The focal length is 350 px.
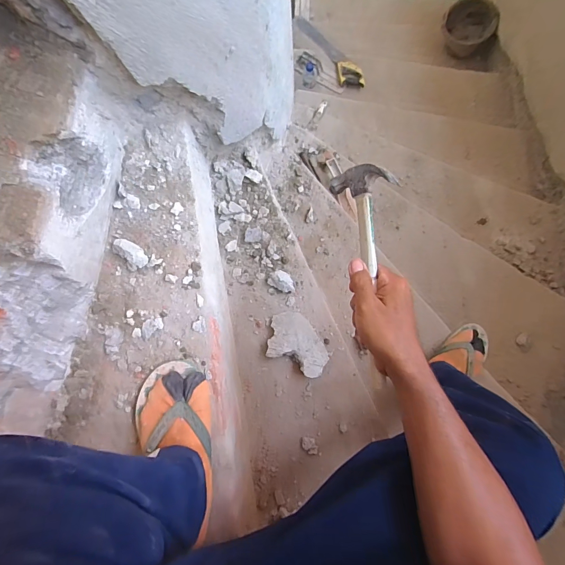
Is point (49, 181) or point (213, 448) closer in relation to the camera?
point (49, 181)

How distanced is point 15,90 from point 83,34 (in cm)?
10.6

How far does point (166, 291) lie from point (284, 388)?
32.1 centimetres

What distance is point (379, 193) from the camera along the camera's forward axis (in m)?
1.106

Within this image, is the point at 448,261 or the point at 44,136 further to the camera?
the point at 448,261

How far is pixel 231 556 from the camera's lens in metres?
0.372

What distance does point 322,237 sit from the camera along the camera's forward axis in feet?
2.999

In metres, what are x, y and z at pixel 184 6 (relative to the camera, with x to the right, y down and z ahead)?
(-0.107, -0.303, 0.386)

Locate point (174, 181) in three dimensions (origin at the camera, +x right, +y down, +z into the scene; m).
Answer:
(-0.175, -0.164, 0.570)

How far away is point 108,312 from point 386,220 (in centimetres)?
83.9

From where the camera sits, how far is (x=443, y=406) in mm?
362

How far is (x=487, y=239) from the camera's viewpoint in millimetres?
1240

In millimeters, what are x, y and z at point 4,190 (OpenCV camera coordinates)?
(-320, -106, 405)

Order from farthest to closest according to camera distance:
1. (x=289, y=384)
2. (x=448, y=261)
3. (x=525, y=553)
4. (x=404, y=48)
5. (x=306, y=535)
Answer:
(x=404, y=48) > (x=448, y=261) > (x=289, y=384) > (x=306, y=535) > (x=525, y=553)

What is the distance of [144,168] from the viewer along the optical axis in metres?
0.570

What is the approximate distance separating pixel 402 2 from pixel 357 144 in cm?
107.6

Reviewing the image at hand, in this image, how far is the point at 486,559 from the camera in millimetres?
316

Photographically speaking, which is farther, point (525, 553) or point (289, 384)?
point (289, 384)

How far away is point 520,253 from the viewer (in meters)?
1.226

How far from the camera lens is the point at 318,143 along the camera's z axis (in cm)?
112.0

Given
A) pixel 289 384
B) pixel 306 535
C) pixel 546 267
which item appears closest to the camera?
pixel 306 535

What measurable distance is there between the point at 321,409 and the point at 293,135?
2.714 ft

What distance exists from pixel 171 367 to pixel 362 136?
108.7 centimetres
